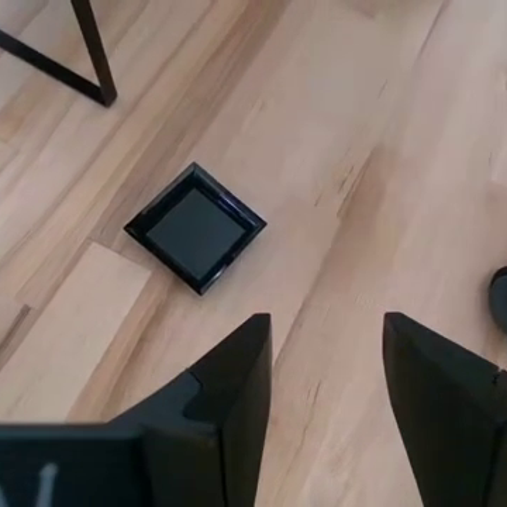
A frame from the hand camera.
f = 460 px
how far left or right do the fingers have to go to be in line with the square plate seen at <193, 230>
(in centimetres) No need to be exact. Leave out the unit. Count right as positive. Answer: -7
Guess how far the square plate seen at <193, 230> is from the lens. (in centimetres) No need to be exact. Leave out the unit. Answer: 29
